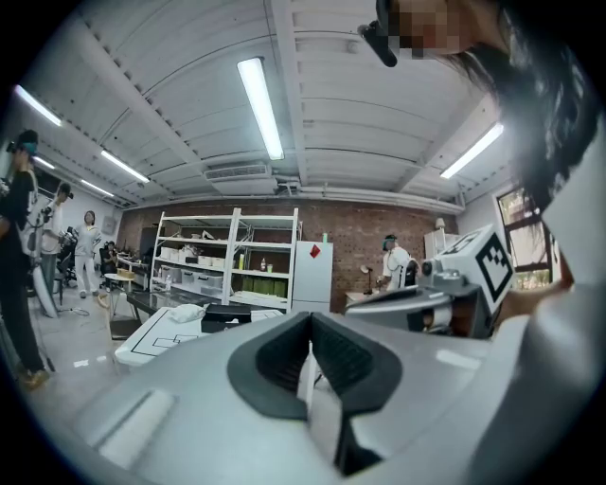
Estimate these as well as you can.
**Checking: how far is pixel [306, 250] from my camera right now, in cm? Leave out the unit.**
206.9

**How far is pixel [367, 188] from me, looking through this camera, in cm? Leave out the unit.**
288.8

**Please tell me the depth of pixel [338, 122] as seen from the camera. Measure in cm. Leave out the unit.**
151.3

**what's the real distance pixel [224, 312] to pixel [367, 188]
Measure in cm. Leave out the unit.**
326.2

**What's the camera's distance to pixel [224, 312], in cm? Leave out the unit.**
66.5

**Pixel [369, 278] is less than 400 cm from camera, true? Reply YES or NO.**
YES

